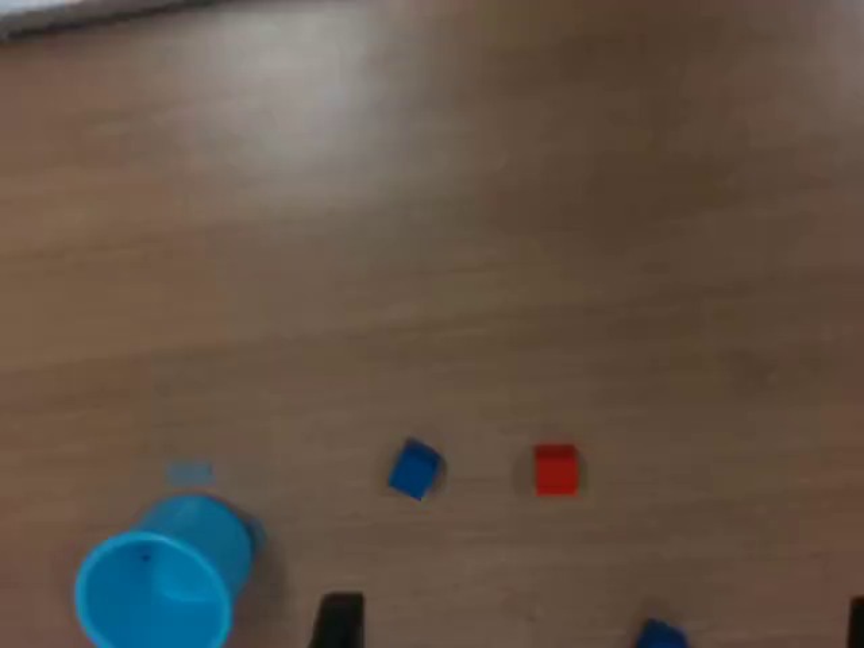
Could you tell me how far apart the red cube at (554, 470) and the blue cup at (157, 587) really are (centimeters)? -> 28.9
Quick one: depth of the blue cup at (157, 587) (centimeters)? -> 58.1
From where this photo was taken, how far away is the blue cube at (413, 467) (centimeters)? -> 53.2
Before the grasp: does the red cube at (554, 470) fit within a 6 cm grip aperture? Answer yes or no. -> Yes
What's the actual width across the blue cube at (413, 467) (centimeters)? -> 3.0
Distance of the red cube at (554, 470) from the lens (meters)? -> 0.525
